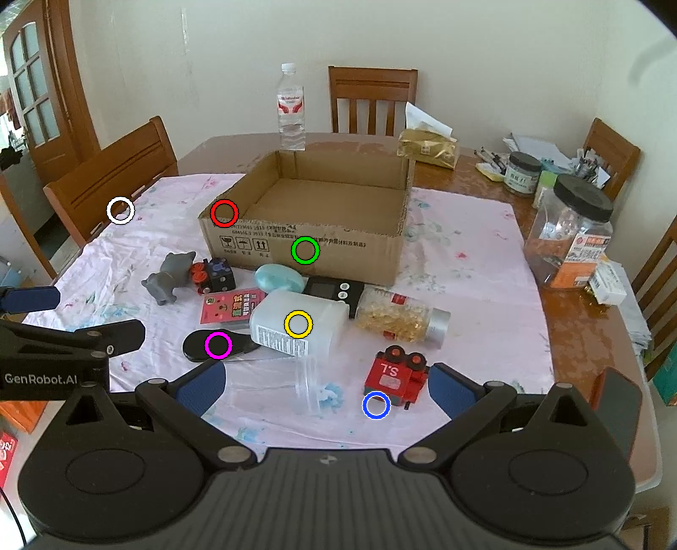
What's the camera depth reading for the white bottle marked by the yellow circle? 28.8 centimeters
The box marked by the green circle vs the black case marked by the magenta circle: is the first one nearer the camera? No
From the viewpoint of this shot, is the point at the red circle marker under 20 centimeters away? No
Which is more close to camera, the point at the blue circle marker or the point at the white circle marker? The point at the blue circle marker
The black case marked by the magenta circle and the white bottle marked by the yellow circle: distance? 9.7 centimeters
